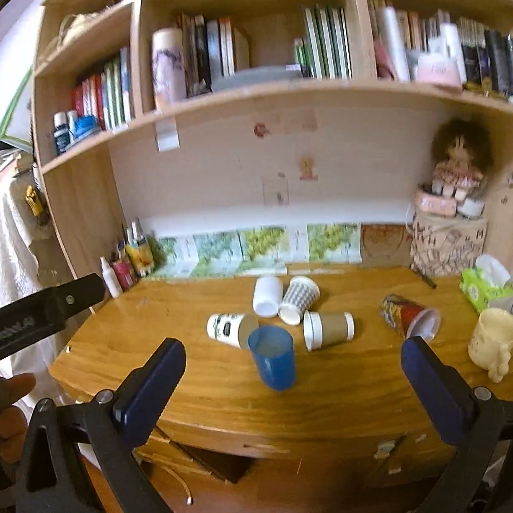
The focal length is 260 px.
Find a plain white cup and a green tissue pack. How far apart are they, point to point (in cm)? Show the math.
Plain white cup: pixel (268, 292), depth ≈ 55.6 cm
Green tissue pack: pixel (484, 285), depth ≈ 46.6 cm
Offset across the image ≈ 48.5 cm
Depth offset = 55.6 − 46.6 = 9.0 cm
Straight-line distance = √(offset across the image² + depth offset²) = √(48.5² + 9.0²) = 49.3 cm
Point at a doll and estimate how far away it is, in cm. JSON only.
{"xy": [461, 148], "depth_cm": 49.5}
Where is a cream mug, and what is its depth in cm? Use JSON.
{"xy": [501, 330], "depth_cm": 36.4}
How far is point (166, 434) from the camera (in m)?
0.419
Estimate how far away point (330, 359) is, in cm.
44.4
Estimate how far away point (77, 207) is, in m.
0.531
